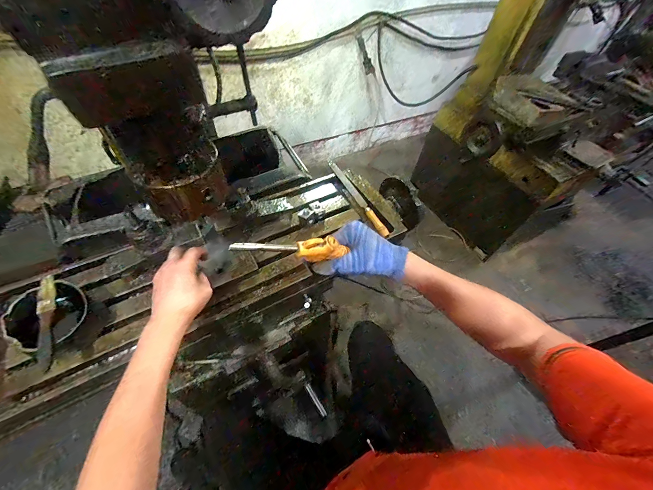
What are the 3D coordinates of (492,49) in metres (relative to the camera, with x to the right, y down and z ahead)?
(0.734, -0.864, 1.228)

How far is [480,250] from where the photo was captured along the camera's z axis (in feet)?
5.509

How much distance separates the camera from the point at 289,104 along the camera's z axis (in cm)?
167.3

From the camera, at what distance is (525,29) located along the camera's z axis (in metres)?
1.103

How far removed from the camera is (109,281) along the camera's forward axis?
0.487 metres

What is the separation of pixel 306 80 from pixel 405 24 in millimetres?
673

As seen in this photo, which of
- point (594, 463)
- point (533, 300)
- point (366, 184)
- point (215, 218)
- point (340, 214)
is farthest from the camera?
point (533, 300)

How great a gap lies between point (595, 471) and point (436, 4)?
2.425 meters

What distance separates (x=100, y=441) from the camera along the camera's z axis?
0.251 meters

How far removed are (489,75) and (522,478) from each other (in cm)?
153.0

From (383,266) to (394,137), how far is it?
226.2cm

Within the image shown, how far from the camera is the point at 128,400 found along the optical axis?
0.906 ft

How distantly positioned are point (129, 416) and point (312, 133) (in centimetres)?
189.0

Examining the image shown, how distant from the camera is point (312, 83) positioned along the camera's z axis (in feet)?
5.386

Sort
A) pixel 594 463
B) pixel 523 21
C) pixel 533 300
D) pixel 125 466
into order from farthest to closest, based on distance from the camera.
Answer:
pixel 533 300, pixel 523 21, pixel 125 466, pixel 594 463

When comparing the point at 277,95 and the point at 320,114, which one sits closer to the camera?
the point at 277,95

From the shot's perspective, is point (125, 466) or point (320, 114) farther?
point (320, 114)

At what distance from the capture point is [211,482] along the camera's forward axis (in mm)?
525

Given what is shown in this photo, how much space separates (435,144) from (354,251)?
1670mm

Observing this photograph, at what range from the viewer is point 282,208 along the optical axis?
0.585 m

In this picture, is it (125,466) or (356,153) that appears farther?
(356,153)

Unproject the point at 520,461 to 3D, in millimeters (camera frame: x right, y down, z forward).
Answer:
(171, 191, 244)

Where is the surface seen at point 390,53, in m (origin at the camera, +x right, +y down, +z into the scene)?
(0.396, -1.192, 1.728)
